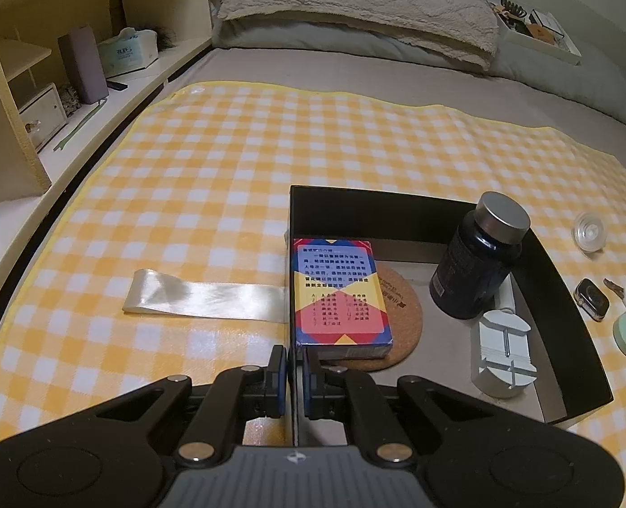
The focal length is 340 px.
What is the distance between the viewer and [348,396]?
0.085 metres

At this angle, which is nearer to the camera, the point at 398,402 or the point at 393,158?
the point at 398,402

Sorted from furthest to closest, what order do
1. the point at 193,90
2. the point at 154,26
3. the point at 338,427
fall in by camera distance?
1. the point at 154,26
2. the point at 193,90
3. the point at 338,427

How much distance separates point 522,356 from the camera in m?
0.206

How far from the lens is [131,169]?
33.5 centimetres

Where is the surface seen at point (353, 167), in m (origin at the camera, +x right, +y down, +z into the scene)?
(0.048, -0.102, 0.381)

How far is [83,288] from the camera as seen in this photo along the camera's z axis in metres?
0.221

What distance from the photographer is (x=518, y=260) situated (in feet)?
0.811

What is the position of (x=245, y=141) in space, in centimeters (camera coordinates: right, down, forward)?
(-8.3, -14.1, 39.4)

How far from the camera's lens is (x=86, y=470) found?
4.3 cm

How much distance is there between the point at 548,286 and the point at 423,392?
19.9cm

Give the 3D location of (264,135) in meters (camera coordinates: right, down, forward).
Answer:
(-0.061, -0.153, 0.408)

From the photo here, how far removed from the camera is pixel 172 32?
0.700m

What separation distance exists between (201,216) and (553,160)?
0.562m

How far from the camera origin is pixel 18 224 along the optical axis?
0.241m

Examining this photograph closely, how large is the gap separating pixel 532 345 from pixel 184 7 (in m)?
0.985

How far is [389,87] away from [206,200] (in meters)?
0.475

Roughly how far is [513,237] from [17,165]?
44.6 centimetres

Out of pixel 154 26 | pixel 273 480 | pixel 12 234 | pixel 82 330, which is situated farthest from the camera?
pixel 154 26

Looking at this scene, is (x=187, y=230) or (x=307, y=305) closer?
(x=307, y=305)

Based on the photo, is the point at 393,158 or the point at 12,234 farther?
the point at 393,158

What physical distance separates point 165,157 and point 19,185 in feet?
0.590

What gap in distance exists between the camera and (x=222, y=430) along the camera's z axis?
63mm
